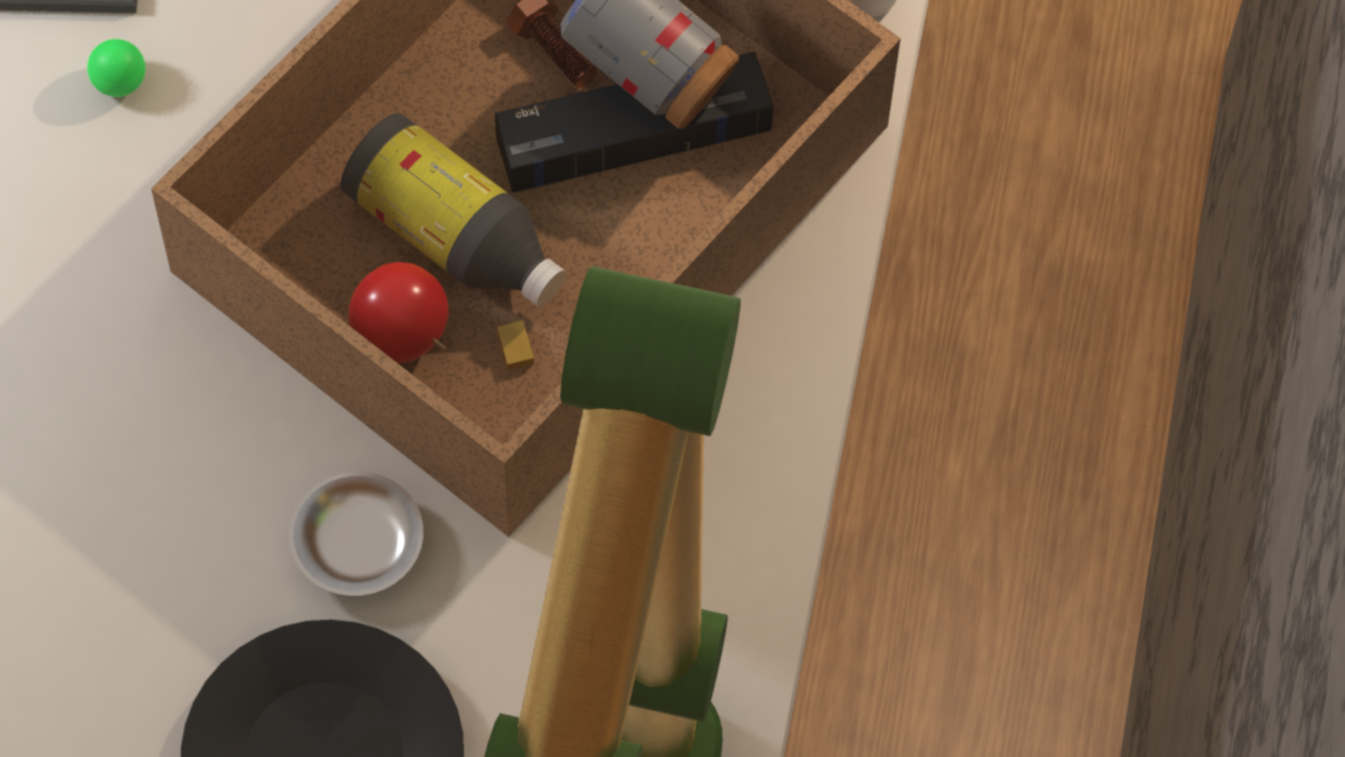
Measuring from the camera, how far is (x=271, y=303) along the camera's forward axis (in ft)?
7.84

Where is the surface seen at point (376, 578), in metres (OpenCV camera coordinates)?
(-0.192, 0.129, 2.394)

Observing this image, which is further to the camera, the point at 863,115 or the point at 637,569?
the point at 863,115

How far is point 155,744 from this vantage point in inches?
92.54

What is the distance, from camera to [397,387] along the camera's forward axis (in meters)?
2.34

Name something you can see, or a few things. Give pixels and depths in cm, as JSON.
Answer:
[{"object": "jar", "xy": [652, 52], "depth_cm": 244.6}, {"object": "bolt", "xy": [550, 38], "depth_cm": 254.3}]

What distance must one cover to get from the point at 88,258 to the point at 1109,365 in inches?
51.24

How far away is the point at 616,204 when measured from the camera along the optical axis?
2.52 metres

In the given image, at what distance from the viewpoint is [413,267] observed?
2431 mm

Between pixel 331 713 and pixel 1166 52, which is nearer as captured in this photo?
pixel 331 713

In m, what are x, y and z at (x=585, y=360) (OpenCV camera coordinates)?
(-0.039, -0.008, 1.678)

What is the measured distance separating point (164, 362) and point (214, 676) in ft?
0.77

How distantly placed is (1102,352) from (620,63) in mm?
1167

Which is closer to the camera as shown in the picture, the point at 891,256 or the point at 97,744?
the point at 97,744

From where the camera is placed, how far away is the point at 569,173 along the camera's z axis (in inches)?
99.03

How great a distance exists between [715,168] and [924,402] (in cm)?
100.0

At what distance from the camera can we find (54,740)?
2351 millimetres

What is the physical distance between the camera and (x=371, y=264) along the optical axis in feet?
8.18
